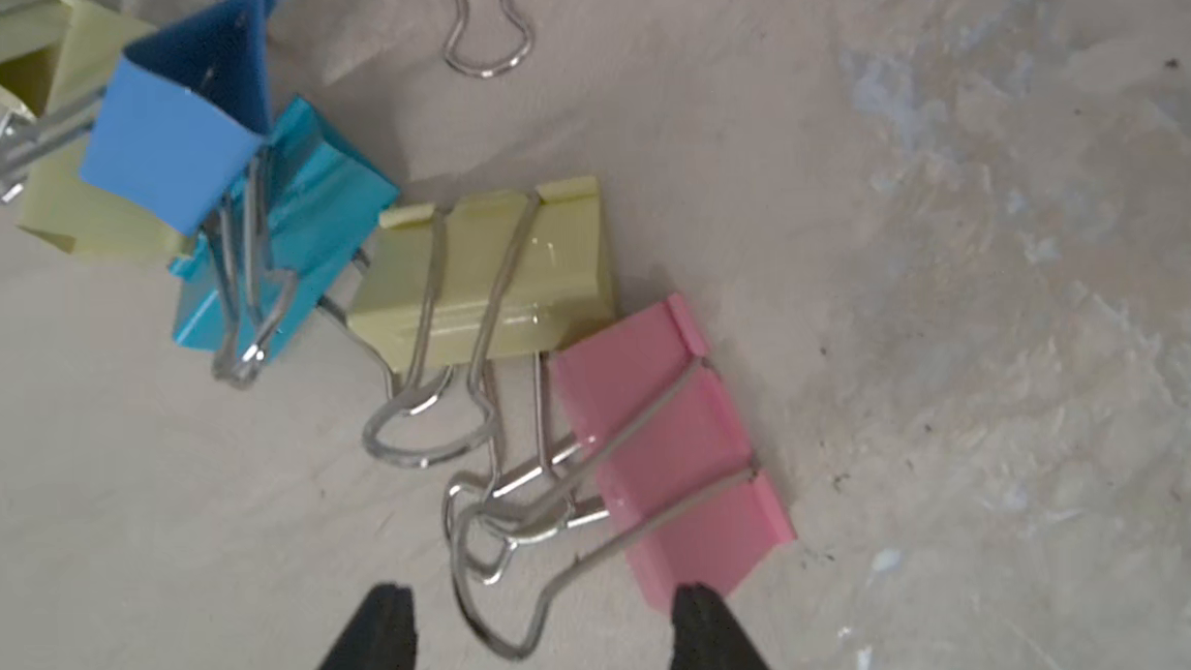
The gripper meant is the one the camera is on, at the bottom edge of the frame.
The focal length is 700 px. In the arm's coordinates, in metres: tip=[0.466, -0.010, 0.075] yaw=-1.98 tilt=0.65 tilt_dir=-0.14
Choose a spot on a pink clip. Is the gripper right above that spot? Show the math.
Pink clip: at (667, 451)
Where the gripper would land: (600, 528)
Offset right in the picture: about 0.016 m
Offset up in the picture: about 0.017 m
Picture right, in the arm's axes = (cos(yaw), sin(yaw)) = (cos(-1.98), sin(-1.98)) = (-0.398, -0.917)
Picture up, in the arm's axes = (-sin(yaw), cos(yaw)) = (0.917, -0.398)
Move = offset right * picture right + offset up * picture up = 0.016 * (-0.398, -0.917) + 0.017 * (0.917, -0.398) = (0.009, -0.021) m
Goal = tip + move = (0.466, -0.010) + (0.009, -0.021) = (0.475, -0.031) m
Distance to move = sqrt(0.009^2 + (-0.021)^2) = 0.023 m
Lined up (within 0.02 m)? 0.023 >= 0.02, so no
